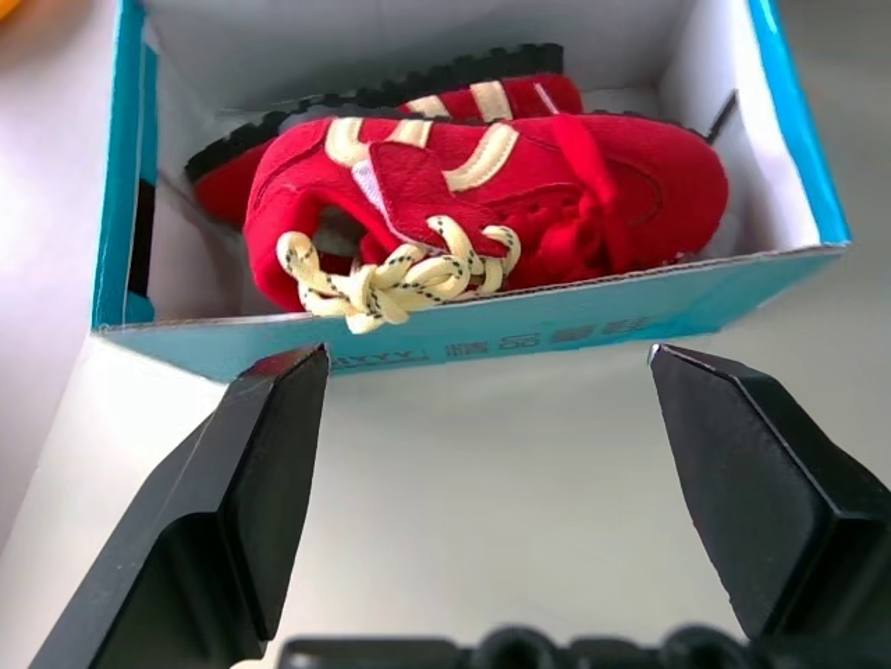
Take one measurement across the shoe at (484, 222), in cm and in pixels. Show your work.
Real span ~ 15.4 cm
Opposite edges: (245, 227), (718, 218)
Span in pixels = sqrt((718 - 245)**2 + (227 - 218)**2) = 473 px
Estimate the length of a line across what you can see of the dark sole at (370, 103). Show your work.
Real span ~ 15.0 cm
Opposite edges: (193, 156), (560, 47)
Span in pixels = sqrt((560 - 193)**2 + (156 - 47)**2) = 383 px
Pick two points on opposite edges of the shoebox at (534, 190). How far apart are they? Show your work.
Real span ~ 21.0 cm
Opposite edges: (106, 190), (834, 190)
Span in pixels = 834 - 106 = 728 px
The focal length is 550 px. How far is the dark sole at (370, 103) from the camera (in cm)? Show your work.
Depth = focal length * real span / span in pixels = 550 * 15.0 / 383 = 21.5 cm
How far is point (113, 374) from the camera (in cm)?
22.9
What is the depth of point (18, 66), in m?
0.27
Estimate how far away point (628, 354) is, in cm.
20.9
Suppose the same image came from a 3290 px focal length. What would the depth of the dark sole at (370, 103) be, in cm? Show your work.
Depth = focal length * real span / span in pixels = 3290 * 15.0 / 383 = 128.9 cm
